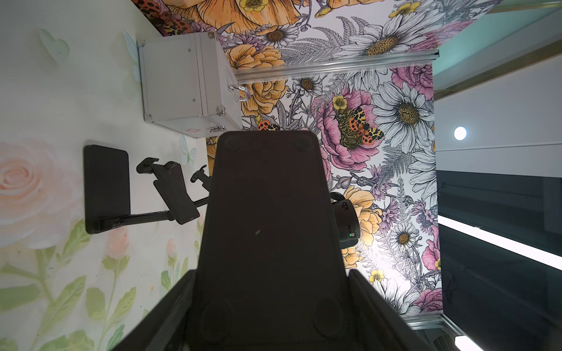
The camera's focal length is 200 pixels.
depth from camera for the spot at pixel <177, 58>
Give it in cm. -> approx. 39.4cm
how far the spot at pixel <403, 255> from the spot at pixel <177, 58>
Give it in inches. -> approx. 41.7in
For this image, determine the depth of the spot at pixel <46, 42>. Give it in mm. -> approx. 233mm
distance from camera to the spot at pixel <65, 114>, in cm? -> approx. 24.8cm
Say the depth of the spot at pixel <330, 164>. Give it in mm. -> approx. 837mm
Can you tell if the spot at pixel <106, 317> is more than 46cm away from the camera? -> nope
